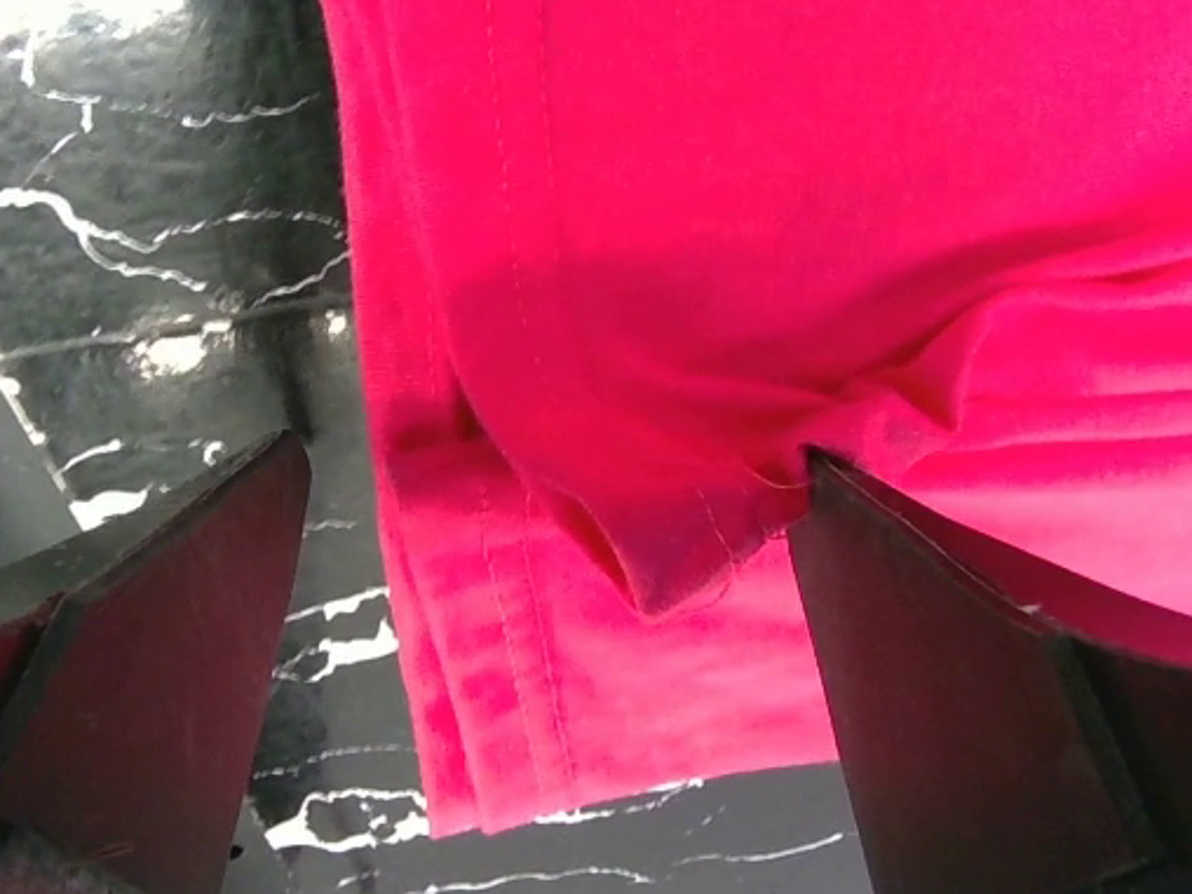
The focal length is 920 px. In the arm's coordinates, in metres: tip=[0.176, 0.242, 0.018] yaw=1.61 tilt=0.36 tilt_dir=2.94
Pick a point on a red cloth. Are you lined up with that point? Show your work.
Red cloth: pixel (787, 109)
Spot straight below the gripper: (533, 467)
Gap right in the picture ~ 0.036 m
Gap up in the picture ~ 0.057 m
Picture right, in the arm's axes = (cos(yaw), sin(yaw)) = (cos(1.61), sin(1.61)) = (-0.039, 0.999)
Picture up, in the arm's axes = (-sin(yaw), cos(yaw)) = (-0.999, -0.039)
Move = gap right * picture right + gap up * picture up = 0.036 * (-0.039, 0.999) + 0.057 * (-0.999, -0.039) = (-0.058, 0.034) m
Goal = tip + move = (0.176, 0.242) + (-0.058, 0.034) = (0.118, 0.276) m
Length of the move = sqrt((-0.058)**2 + 0.034**2) = 0.067 m
Lined up (within 0.02 m)? 0.067 >= 0.02, so no
